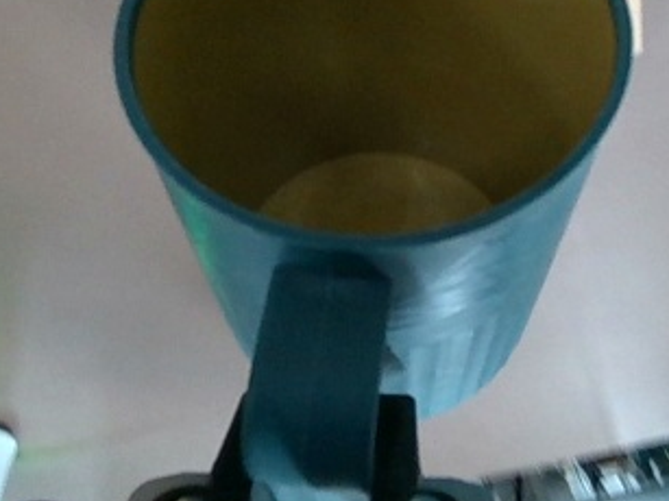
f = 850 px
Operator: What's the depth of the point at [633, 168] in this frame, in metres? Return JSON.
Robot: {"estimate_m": 0.74}
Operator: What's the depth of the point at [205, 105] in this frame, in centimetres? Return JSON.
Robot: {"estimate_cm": 15}
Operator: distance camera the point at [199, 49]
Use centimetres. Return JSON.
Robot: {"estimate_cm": 14}
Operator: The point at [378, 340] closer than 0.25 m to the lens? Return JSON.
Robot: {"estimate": true}
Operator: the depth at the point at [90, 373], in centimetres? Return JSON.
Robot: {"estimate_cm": 97}
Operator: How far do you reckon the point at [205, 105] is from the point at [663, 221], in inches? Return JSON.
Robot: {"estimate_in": 30}
